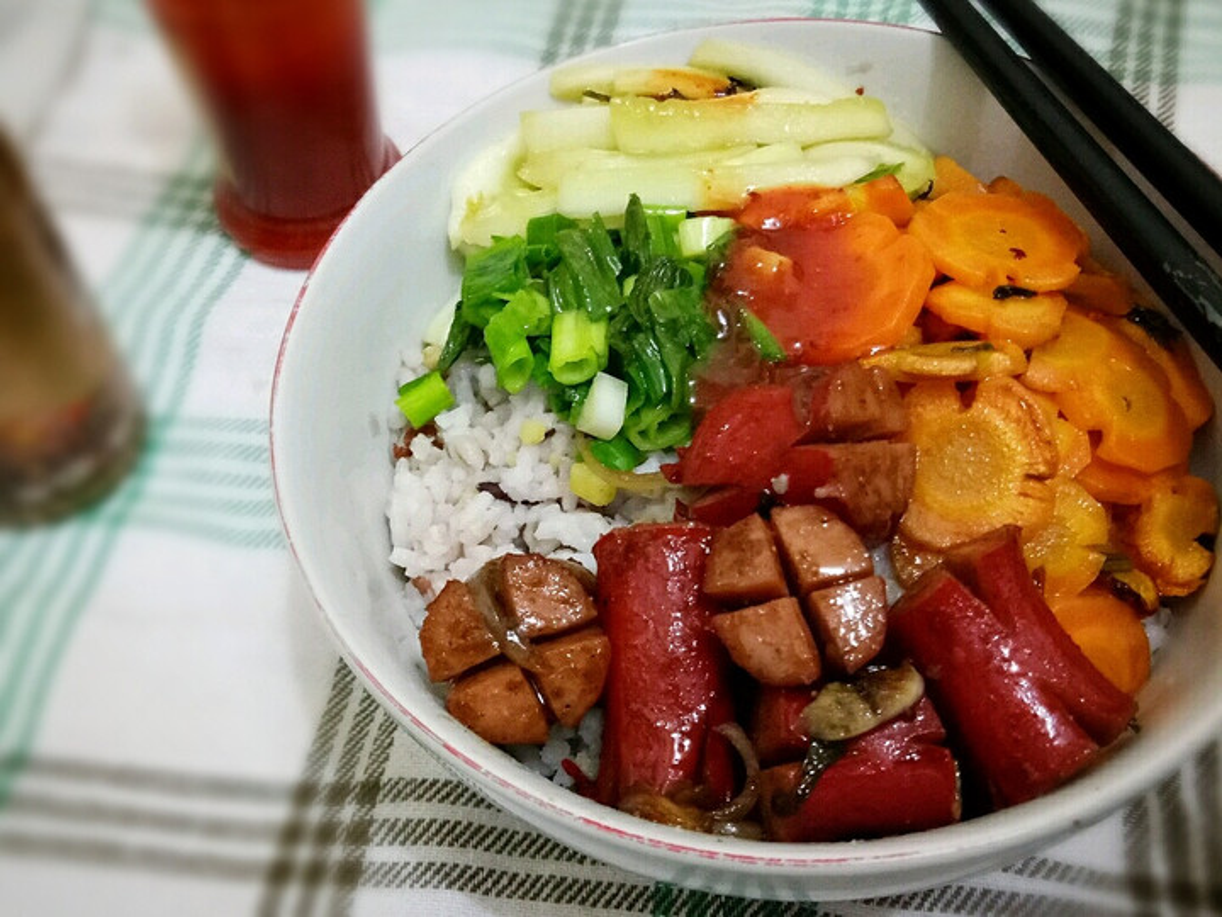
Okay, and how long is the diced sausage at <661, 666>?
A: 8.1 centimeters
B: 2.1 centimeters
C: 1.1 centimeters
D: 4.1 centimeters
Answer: D: 4.1 centimeters
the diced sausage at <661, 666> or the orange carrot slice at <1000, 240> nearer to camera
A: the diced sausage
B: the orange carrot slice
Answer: A: the diced sausage
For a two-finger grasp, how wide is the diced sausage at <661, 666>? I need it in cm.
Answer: 1.8 centimeters
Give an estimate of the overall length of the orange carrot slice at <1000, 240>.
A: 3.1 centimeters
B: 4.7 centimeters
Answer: A: 3.1 centimeters
